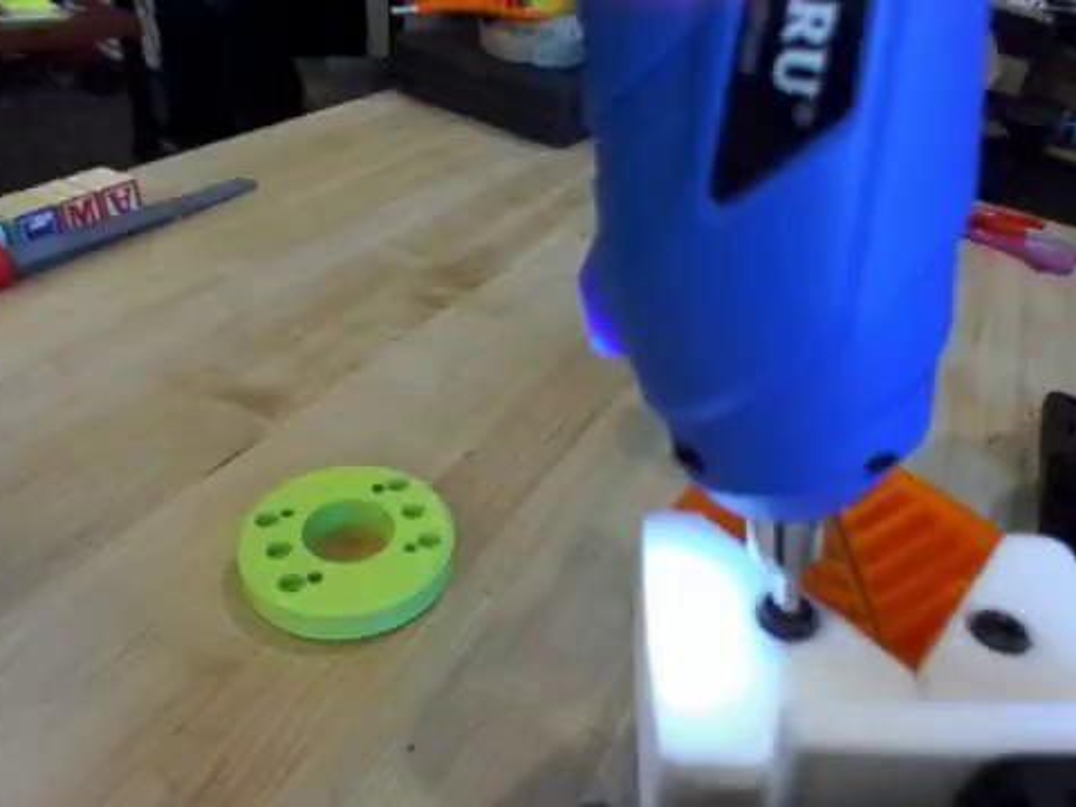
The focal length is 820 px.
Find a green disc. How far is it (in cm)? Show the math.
Pixel: (346, 536)
Edge pixels: (238, 553), (451, 553)
Apparent size = 451 − 238 = 213 px
Physical size ≈ 8.6 cm
Depth = focal length × physical size ÷ apparent size = 820 × 8.6 ÷ 213 = 33.1 cm
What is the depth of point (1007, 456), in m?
0.50
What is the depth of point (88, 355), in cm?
45.4
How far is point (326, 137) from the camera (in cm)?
76.9
